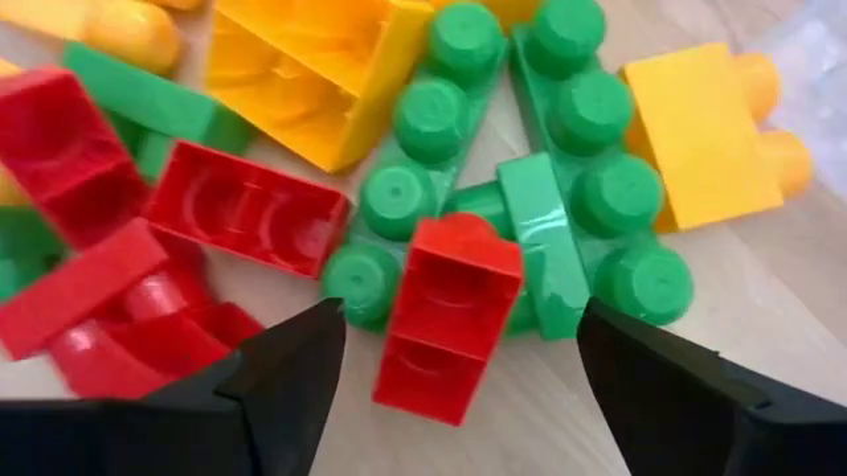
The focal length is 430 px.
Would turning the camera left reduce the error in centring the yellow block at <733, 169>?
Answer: no
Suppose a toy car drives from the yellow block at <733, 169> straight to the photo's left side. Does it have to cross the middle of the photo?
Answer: yes
